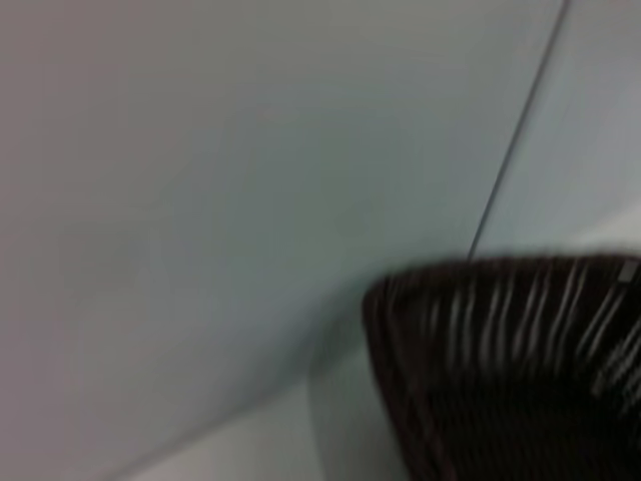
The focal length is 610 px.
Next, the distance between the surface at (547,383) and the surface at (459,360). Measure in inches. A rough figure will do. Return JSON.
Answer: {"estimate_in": 3}
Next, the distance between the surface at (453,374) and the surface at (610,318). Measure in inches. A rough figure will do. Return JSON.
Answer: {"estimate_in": 5}
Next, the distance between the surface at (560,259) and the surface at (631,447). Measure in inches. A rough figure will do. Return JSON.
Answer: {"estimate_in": 6}
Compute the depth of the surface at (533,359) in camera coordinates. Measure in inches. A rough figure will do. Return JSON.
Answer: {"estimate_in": 19}
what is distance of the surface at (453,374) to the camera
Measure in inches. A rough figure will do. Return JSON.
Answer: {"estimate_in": 18}
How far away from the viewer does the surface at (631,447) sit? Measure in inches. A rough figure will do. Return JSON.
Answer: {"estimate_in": 17}
